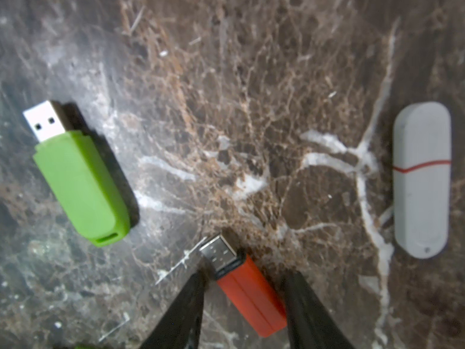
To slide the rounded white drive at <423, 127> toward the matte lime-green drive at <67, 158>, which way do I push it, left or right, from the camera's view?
left
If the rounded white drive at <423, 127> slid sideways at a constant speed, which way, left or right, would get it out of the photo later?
left
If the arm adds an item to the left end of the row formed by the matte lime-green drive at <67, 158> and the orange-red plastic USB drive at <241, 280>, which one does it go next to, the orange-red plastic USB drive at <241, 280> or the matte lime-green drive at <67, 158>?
the matte lime-green drive
